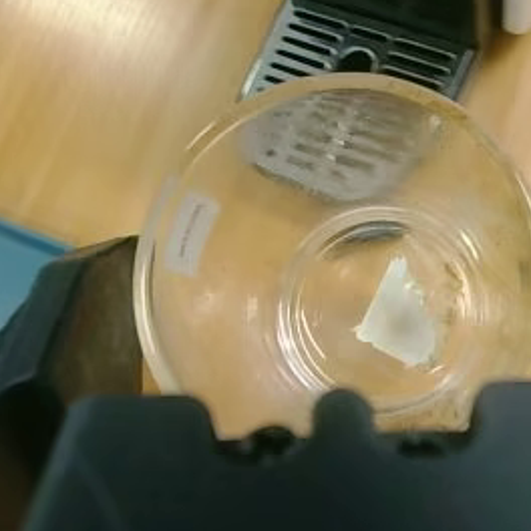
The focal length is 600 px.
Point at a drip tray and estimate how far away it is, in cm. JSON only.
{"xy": [314, 39], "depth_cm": 24.2}
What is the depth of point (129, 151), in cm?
28.6
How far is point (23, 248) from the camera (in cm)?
28.8
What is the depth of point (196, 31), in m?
0.290
